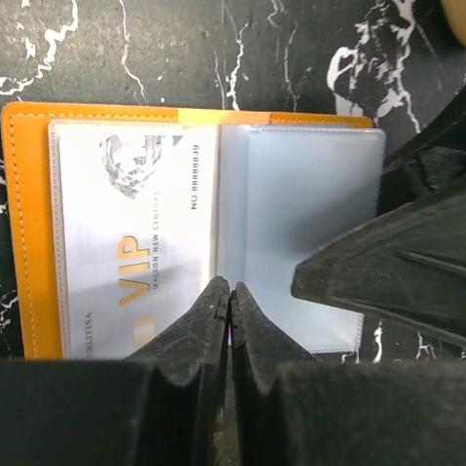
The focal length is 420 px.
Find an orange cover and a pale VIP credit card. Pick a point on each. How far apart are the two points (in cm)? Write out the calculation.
Orange cover: at (28, 117), depth: about 12.9 cm
Pale VIP credit card: at (131, 169), depth: about 14.6 cm
Offset in the image plane: about 3.1 cm
Depth offset = 14.6 - 12.9 = 1.7 cm
Straight-line distance = sqrt(offset in the image plane^2 + depth offset^2) = sqrt(3.1^2 + 1.7^2) = 3.5 cm
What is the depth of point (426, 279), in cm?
13.4
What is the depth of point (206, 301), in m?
0.12
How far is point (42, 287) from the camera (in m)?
0.14
